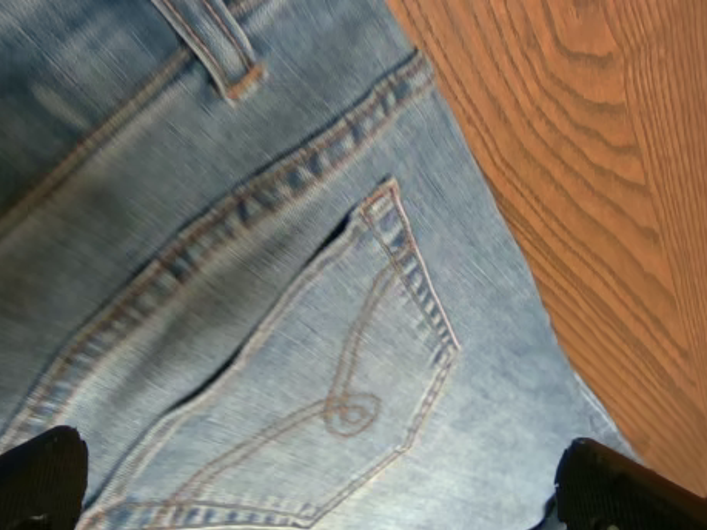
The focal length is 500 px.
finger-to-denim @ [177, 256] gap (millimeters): 90
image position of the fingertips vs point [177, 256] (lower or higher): lower
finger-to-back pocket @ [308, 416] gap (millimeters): 132
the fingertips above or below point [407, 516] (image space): above
